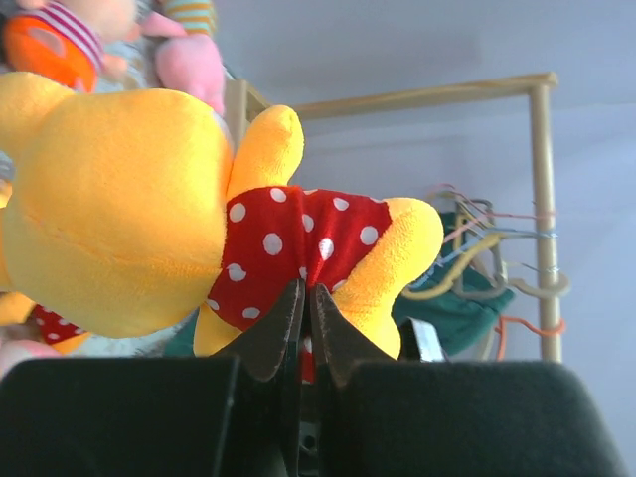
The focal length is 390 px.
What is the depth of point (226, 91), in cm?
73.3
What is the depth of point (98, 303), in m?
0.14
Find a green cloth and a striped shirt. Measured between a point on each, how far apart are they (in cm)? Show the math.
Green cloth: at (462, 320), depth ≈ 53.0 cm
Striped shirt: at (197, 15), depth ≈ 56.8 cm
Offset across the image ≈ 57.8 cm
Depth offset = 56.8 − 53.0 = 3.8 cm
Straight-line distance = √(offset across the image² + depth offset²) = √(57.8² + 3.8²) = 57.9 cm
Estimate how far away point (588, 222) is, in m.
0.78
